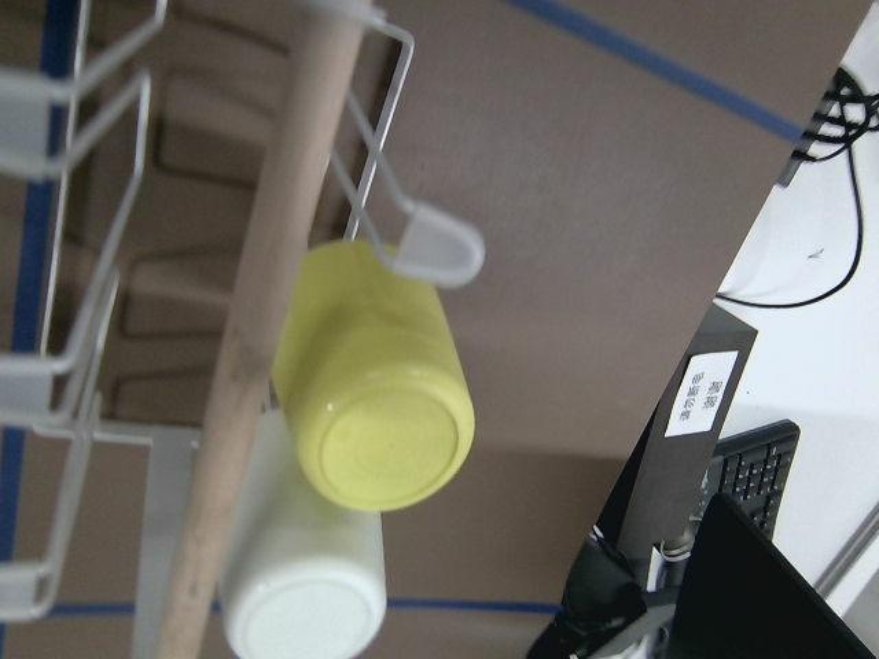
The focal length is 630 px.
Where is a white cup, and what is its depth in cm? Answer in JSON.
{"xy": [304, 593], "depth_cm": 21.7}
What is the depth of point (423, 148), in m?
0.32
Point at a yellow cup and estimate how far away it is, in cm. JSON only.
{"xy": [374, 397], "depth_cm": 19.0}
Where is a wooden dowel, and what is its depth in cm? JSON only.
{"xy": [324, 47], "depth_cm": 12.7}
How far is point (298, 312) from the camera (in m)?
0.22
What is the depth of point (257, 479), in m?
0.24
